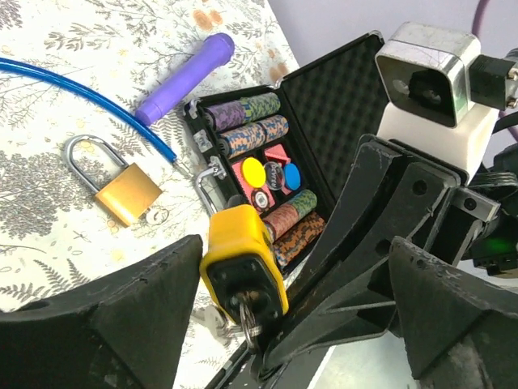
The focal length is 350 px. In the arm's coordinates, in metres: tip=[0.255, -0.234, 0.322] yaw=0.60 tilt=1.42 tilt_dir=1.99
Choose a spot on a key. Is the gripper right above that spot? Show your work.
Key: pixel (248, 320)
Spot straight below the gripper: (269, 248)
Offset right in the picture ≈ 0.000 m
Offset up in the picture ≈ -0.029 m
Picture right, in the arm's axes = (cos(yaw), sin(yaw)) = (cos(0.60), sin(0.60)) = (0.825, 0.565)
Picture up, in the arm's axes = (-sin(yaw), cos(yaw)) = (-0.565, 0.825)
Move = offset right * picture right + offset up * picture up = 0.000 * (0.825, 0.565) + (-0.029) * (-0.565, 0.825) = (0.016, -0.024) m
Goal = tip + move = (0.255, -0.234) + (0.016, -0.024) = (0.271, -0.258) m
Length of the move = sqrt(0.016^2 + (-0.024)^2) = 0.029 m
Lined up (within 0.02 m)? 0.029 >= 0.02, so no
